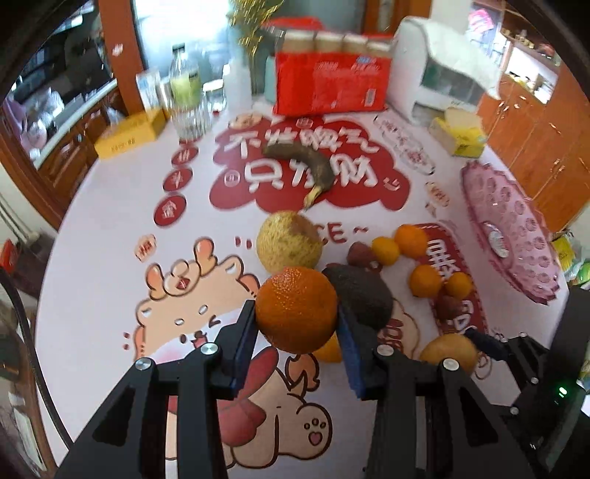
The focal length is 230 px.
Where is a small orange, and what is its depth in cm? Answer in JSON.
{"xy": [298, 300], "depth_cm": 10.0}
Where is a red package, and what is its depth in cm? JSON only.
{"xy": [314, 83], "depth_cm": 36.2}
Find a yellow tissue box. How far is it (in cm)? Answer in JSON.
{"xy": [140, 128], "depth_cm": 36.8}
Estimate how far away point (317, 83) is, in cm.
36.2
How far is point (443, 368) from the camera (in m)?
0.060
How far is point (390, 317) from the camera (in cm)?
19.6
